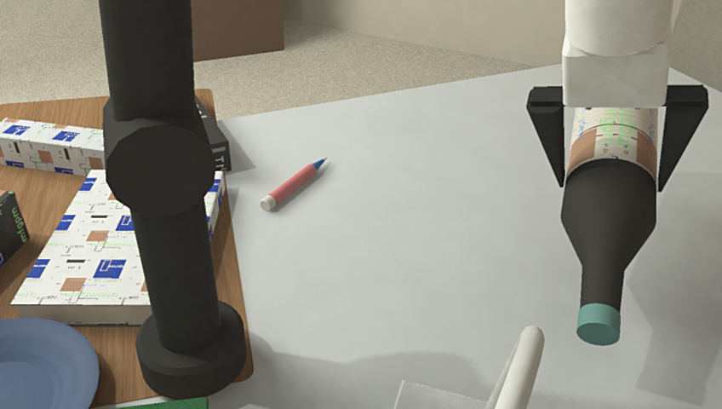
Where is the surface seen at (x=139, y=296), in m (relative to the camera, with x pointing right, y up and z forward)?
(-0.185, -0.077, 0.531)

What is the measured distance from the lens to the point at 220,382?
474 mm

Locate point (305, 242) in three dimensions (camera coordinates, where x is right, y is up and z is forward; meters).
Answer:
(-0.056, -0.038, 0.635)

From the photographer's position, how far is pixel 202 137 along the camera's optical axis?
0.366 metres

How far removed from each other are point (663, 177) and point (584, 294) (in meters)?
0.125

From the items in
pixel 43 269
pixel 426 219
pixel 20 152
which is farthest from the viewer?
pixel 20 152

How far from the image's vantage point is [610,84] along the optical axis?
45.9 cm

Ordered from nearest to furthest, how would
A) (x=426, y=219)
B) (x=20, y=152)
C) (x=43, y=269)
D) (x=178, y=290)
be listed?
(x=178, y=290), (x=43, y=269), (x=426, y=219), (x=20, y=152)

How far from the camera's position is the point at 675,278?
0.608 m

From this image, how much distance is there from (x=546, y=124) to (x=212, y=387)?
33.0 cm

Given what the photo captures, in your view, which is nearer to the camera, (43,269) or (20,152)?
(43,269)

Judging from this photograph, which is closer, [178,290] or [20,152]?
[178,290]

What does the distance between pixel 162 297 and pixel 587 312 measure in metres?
0.306

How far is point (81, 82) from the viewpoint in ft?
8.083

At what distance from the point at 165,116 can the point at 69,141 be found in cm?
40.8

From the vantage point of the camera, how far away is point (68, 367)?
1.587 ft

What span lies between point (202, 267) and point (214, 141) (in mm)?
306

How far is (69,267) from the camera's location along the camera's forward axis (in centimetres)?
55.8

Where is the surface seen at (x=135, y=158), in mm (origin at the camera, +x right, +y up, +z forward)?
(-126, 26, 356)

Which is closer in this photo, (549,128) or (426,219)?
(549,128)

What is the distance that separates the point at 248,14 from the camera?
2.634 meters

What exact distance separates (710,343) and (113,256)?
526 millimetres

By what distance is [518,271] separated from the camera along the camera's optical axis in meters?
0.609
